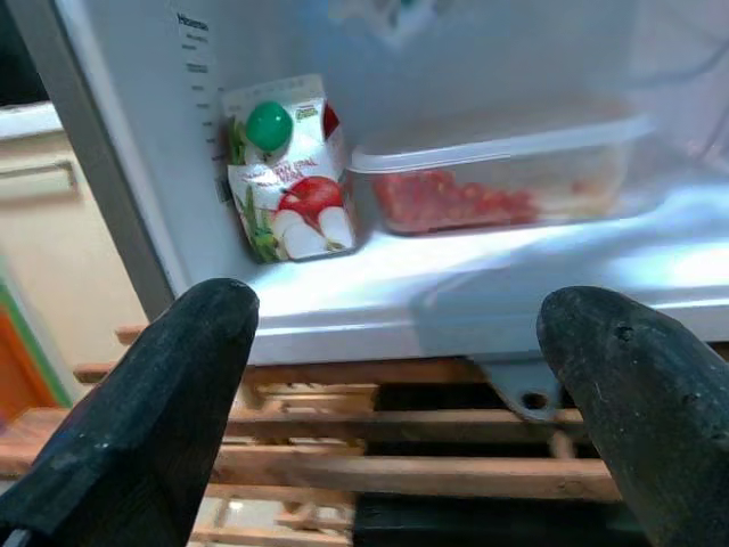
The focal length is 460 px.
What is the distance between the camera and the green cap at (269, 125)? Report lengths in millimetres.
266mm.

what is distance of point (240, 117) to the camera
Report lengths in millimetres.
277mm.

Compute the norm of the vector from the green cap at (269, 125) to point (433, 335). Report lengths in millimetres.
152mm.

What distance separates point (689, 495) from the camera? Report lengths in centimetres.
6.1cm.

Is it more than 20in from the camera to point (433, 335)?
No.

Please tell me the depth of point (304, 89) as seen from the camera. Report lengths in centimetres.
27.3cm.

